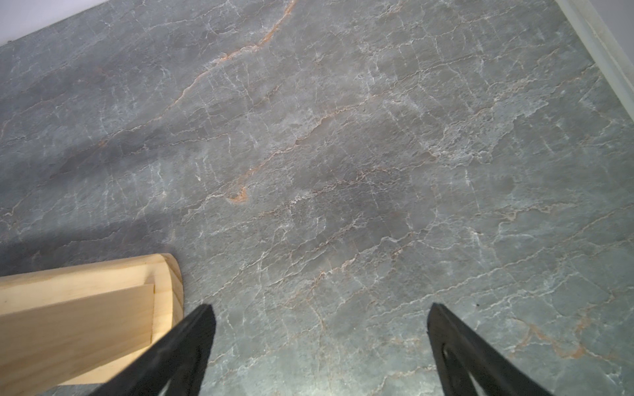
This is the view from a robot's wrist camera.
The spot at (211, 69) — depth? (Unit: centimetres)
Close to 24.2 centimetres.

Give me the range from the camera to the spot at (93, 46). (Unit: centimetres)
That's 28.5 centimetres.

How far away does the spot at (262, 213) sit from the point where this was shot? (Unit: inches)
About 7.7 inches.

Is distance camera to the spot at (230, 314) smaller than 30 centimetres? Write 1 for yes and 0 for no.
1

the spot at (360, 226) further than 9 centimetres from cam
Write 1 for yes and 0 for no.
1

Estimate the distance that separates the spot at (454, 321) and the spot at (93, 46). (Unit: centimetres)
I'd say 45.4 centimetres.

